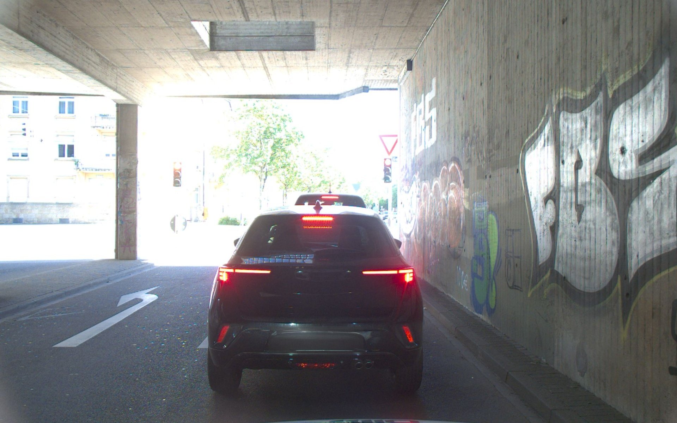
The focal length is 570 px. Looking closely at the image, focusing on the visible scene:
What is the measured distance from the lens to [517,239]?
6.45 m

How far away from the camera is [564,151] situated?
5202mm

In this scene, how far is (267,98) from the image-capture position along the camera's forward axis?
57.6 ft

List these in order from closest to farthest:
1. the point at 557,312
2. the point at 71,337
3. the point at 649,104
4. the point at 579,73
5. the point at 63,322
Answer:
1. the point at 649,104
2. the point at 579,73
3. the point at 557,312
4. the point at 71,337
5. the point at 63,322

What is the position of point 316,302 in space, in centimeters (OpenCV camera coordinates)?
(-20, 67, 423)

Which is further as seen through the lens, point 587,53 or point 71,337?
point 71,337

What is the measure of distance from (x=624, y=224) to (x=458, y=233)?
5026mm

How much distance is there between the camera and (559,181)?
5285mm

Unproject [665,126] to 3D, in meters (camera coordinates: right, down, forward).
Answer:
(2.09, -0.51, 3.70)

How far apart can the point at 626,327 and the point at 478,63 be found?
4754mm

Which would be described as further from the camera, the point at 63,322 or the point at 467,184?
the point at 467,184

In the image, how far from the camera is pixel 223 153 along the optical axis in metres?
63.8

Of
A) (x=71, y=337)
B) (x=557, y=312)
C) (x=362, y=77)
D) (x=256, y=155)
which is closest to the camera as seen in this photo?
(x=557, y=312)

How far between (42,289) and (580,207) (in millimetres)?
8761

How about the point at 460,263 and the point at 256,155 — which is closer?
the point at 460,263

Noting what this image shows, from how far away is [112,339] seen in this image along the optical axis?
6.62 metres

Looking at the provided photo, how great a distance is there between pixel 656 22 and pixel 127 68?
500 inches

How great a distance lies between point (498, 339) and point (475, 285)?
1.80 meters

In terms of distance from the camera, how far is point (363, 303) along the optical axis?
4371mm

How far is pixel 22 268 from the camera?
14126 millimetres

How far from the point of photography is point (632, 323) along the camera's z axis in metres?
4.10

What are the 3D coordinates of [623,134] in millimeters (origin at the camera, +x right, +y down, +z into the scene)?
(2072, -518, 4213)

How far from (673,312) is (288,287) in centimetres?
260
